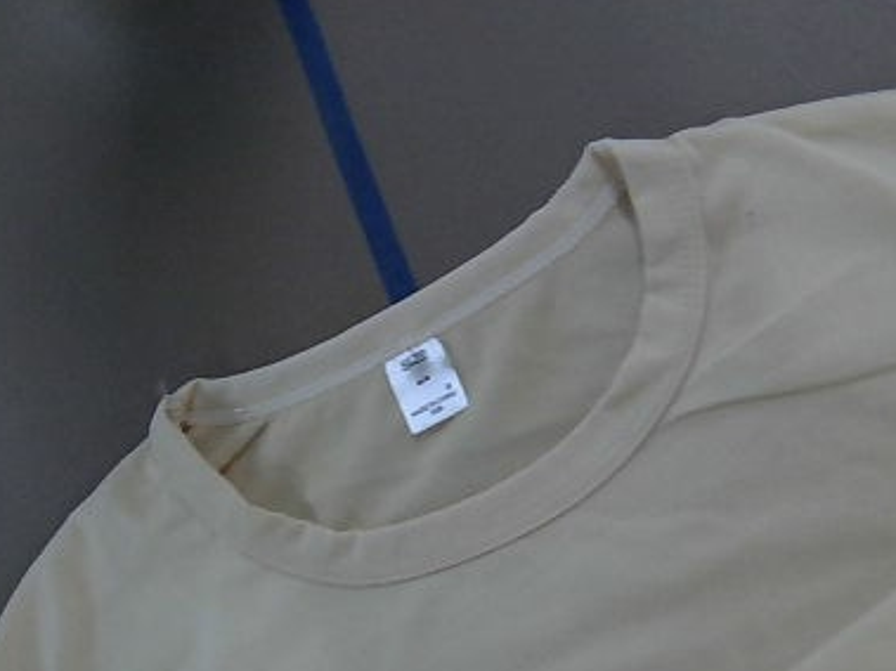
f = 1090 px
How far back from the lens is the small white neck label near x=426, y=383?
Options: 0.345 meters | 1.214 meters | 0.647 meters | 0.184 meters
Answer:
0.345 meters
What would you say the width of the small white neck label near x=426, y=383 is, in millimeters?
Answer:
20 millimeters
